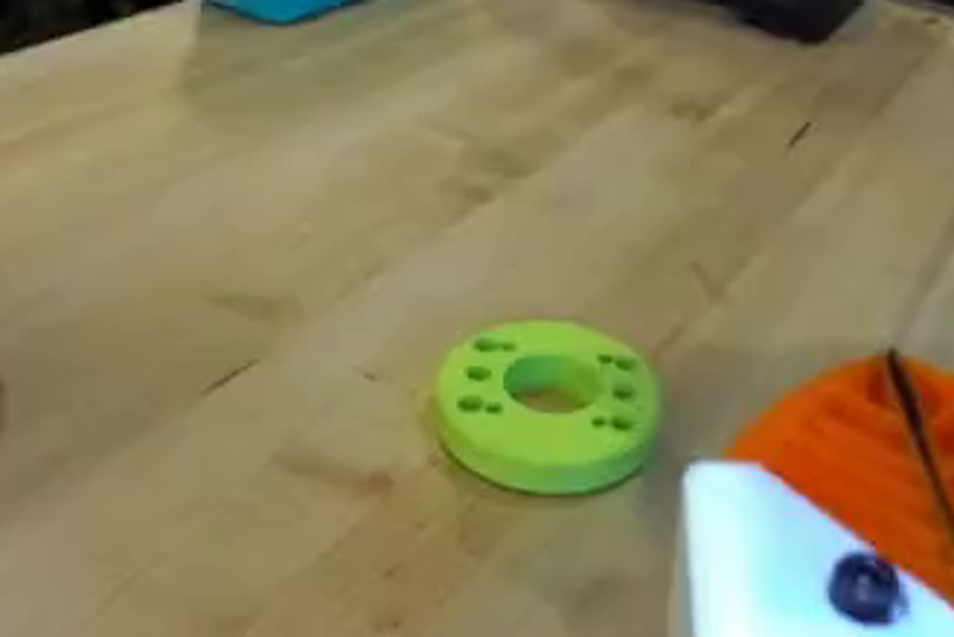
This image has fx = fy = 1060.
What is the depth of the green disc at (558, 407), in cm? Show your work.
Actual size ≈ 8.5 cm
Edge pixels: (437, 407), (658, 407)
Size in pixels = 658 − 437 = 221 px
Distance = focal length × actual size / size in pixels = 1060 × 8.5 / 221 = 40.8 cm
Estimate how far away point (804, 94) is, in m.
0.75
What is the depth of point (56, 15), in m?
2.23
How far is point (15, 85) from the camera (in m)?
0.60
